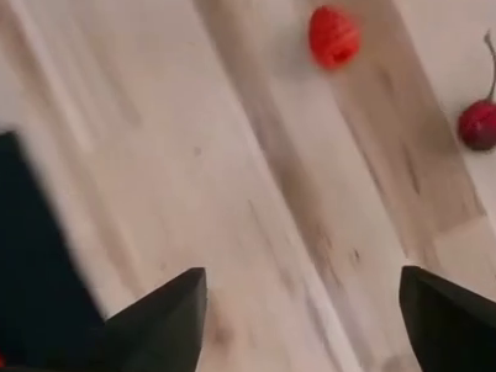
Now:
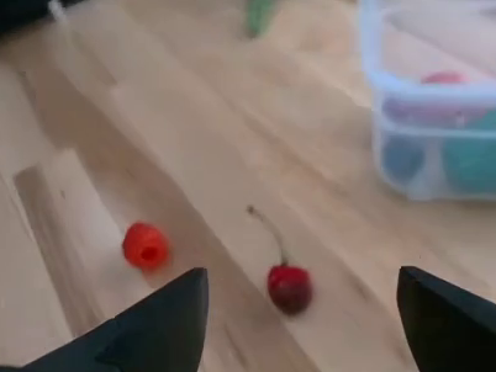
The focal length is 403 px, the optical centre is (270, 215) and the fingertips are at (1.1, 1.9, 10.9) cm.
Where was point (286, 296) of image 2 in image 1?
[478, 136]
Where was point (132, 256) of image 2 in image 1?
[319, 50]
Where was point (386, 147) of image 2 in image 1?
out of view
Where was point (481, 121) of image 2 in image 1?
out of view
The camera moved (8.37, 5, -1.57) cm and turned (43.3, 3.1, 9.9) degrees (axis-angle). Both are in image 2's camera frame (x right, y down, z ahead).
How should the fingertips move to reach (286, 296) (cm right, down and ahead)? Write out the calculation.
Match in image 1: (478, 136)
Lens distortion: small
Corrected for the turn = (478, 136) rotated by (-43.3, -3.1, -9.9) degrees = (484, 424)
Disparity in x = 484 − 286 = 198 px
Pixels from centre = 484 − 270 = 214 px
Depth = (focal length × move right − pixels from centre × move ahead) / disparity = (403 × 8.37 − 214 × (-1.57)) / 198 = (3373.11 − (-335.98)) / 198 = 3709.09 / 198 = 18.7 cm
Right of the camera = (x − centre x) × depth / focal length = (286 − 270) × 18.7 / 403 = 0.7 cm
Down from the camera = (y − centre y) × depth / focal length = (296 − 215) × 18.7 / 403 = 3.8 cm
From the fingertips = (right, down, depth) − fingertips = (0.7, 3.8, 18.7) − (1.1, 1.9, 10.9) = (-0.4, 1.9, 7.8) cm
Between the fingers? no
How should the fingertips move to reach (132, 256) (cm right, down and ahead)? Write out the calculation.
Match in image 1: (319, 50)
Lens distortion: small
Corrected for the turn = (319, 50) rotated by (-43.3, -3.1, -9.9) degrees = (294, 364)
Disparity in x = 294 − 132 = 162 px
Pixels from centre = 294 − 270 = 24 px
Depth = (focal length × move right − pixels from centre × move ahead) / disparity = (403 × 8.37 − 24 × (-1.57)) / 162 = (3373.11 − (-37.68)) / 162 = 3410.79 / 162 = 21.1 cm
Right of the camera = (x − centre x) × depth / focal length = (132 − 270) × 21.1 / 403 = -7.2 cm
Down from the camera = (y − centre y) × depth / focal length = (256 − 215) × 21.1 / 403 = 2.1 cm
From the fingertips = (right, down, depth) − fingertips = (-7.2, 2.1, 21.1) − (1.1, 1.9, 10.9) = (-8.3, 0.2, 10.2) cm
Between the fingers? no
